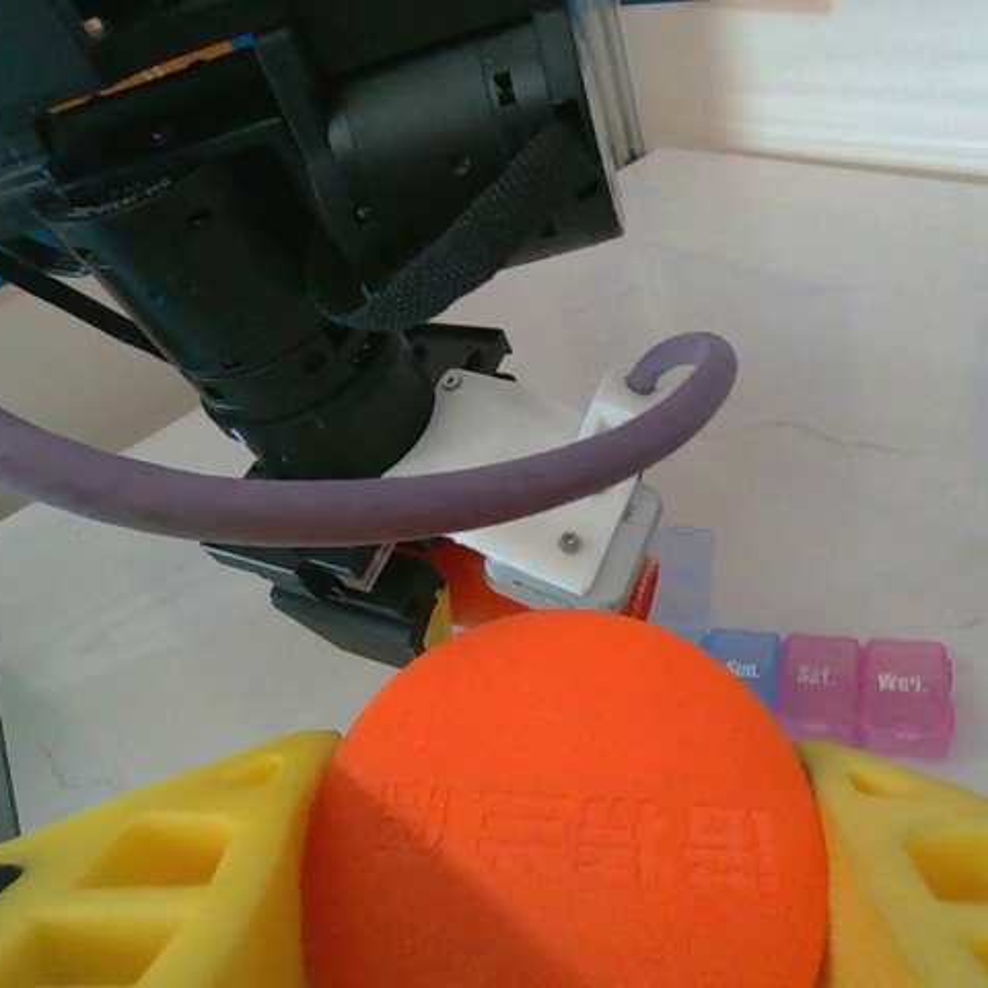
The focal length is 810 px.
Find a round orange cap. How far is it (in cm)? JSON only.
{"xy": [562, 803], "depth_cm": 7.5}
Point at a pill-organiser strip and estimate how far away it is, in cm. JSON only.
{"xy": [830, 690], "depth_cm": 28.2}
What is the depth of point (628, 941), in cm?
6.9
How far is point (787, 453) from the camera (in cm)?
41.6
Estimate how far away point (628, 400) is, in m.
0.218
